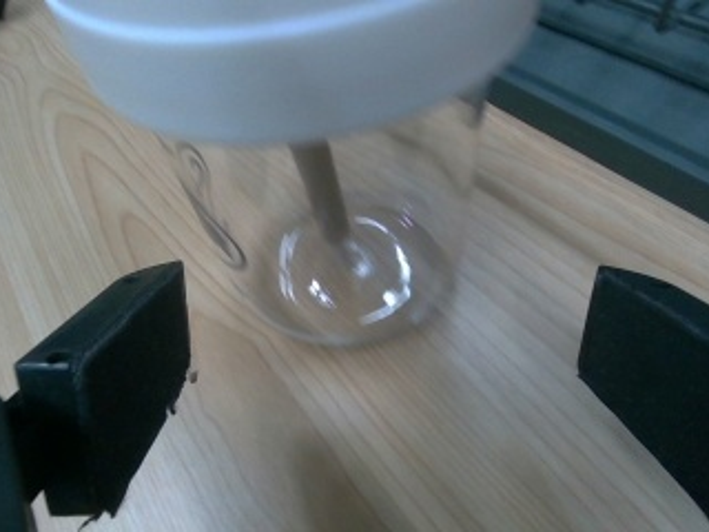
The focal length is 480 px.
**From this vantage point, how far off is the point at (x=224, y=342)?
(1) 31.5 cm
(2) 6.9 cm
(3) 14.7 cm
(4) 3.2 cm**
3

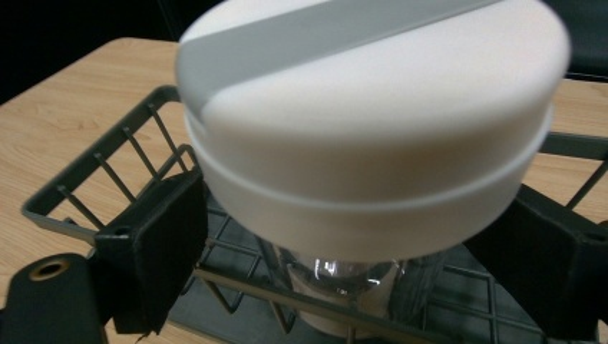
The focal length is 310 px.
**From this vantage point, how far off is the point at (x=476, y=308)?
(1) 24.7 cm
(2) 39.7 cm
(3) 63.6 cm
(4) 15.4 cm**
4

